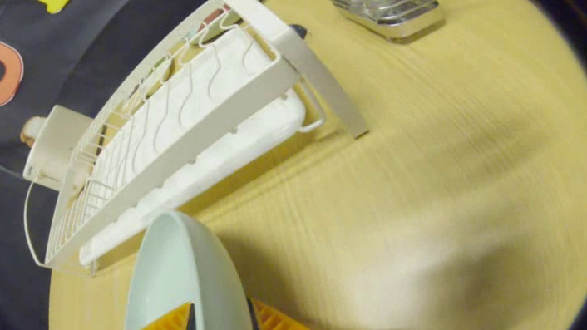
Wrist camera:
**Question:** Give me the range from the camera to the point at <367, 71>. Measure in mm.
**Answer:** 183 mm

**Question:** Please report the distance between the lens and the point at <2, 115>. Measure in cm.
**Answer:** 48.6 cm

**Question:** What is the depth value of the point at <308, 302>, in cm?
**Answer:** 12.8 cm

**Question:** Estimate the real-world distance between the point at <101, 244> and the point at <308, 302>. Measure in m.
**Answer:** 0.270 m

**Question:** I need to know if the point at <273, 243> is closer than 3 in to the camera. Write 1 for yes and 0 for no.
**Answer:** 0

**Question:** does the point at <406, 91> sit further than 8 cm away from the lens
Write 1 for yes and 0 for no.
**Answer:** 1

